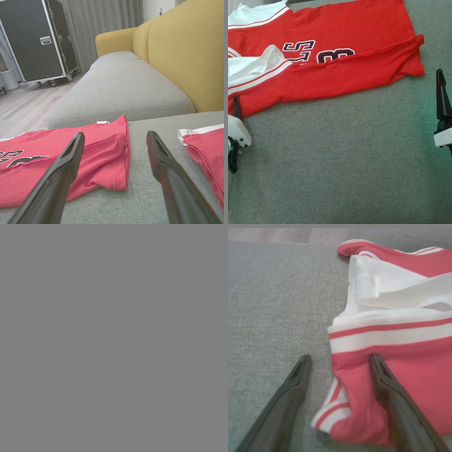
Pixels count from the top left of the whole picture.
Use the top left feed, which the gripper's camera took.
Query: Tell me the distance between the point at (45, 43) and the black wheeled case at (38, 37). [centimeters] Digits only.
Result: 12
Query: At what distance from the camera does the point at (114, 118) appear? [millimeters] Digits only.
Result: 533
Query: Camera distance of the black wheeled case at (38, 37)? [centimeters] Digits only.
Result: 230
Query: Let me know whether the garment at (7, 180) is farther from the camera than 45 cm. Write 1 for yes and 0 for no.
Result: 0
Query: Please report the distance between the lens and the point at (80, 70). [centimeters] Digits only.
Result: 354
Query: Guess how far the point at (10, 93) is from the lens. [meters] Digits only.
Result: 2.72
